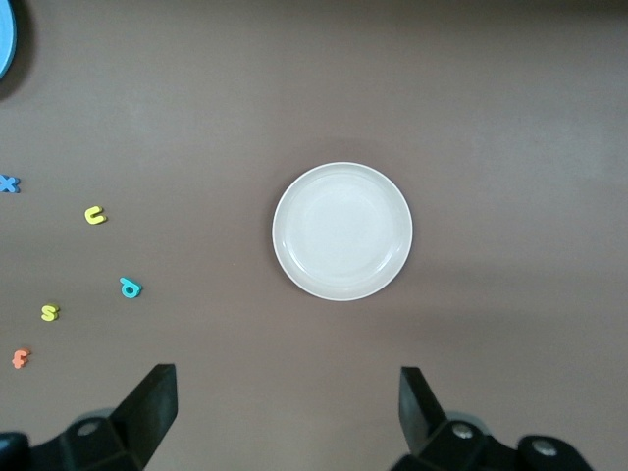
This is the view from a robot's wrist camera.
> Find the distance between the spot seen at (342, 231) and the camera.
Approximately 21.9 inches.
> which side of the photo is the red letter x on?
the x is blue, on the left
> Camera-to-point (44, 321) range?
Its depth is about 22.9 inches.
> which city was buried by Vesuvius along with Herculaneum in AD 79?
Pompeii
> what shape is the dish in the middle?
round
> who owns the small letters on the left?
can't tell from a photo
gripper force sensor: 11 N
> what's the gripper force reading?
11 N
